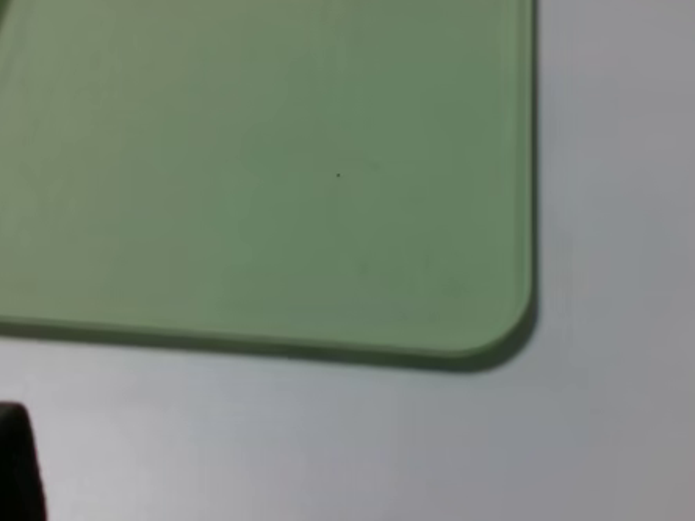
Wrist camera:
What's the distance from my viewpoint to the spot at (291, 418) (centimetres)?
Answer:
37.1
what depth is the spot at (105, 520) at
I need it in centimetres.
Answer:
35.4
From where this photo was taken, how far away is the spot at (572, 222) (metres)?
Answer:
0.411
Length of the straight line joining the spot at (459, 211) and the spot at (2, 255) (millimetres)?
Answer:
194
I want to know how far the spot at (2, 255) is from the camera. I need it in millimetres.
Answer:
407
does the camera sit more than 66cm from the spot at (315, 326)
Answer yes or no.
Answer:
no
